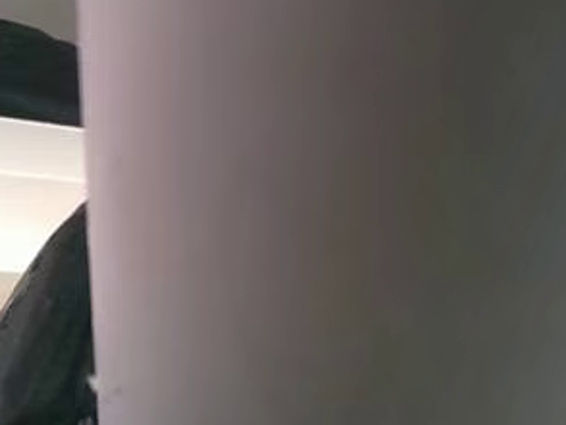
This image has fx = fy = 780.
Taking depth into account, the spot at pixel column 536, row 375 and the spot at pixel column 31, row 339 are 4cm apart.
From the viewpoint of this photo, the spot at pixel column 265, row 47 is 5cm away.
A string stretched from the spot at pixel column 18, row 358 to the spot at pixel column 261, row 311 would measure 2cm.
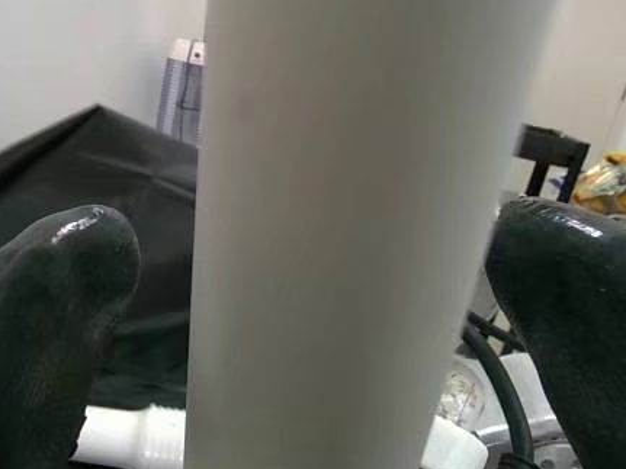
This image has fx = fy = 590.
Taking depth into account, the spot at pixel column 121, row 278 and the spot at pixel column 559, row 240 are 6cm apart.
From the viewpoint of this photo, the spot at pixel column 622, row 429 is 7cm away.
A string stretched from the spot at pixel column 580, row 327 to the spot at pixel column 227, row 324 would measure 4cm.
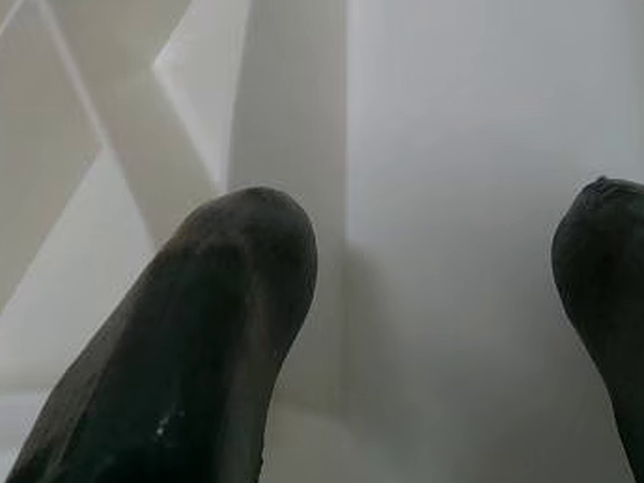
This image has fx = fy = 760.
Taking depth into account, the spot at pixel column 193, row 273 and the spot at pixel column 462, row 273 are 6cm apart.
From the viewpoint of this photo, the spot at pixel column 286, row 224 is 9cm away.
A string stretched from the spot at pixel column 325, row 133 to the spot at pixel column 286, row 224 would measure 5cm.
